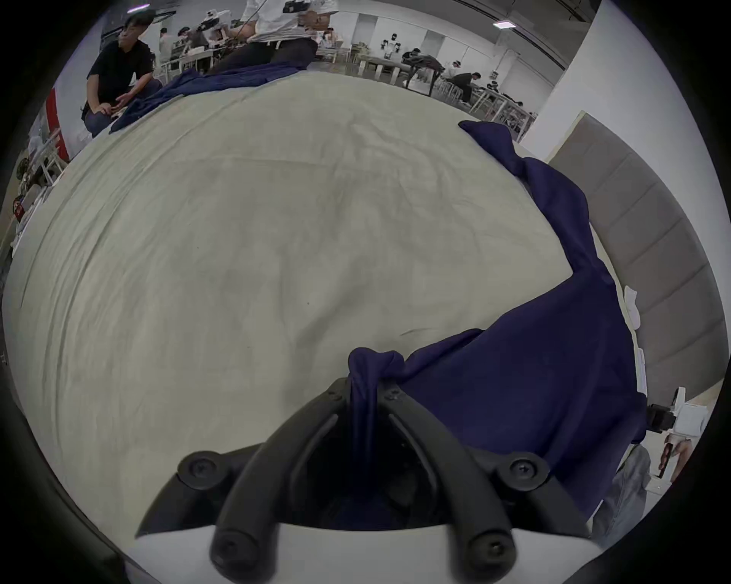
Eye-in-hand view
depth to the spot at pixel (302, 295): 120 mm
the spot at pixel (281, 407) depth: 92 mm
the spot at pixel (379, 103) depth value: 335 mm
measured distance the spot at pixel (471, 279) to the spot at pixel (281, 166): 194 mm
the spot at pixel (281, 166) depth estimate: 169 mm
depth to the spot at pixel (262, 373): 98 mm
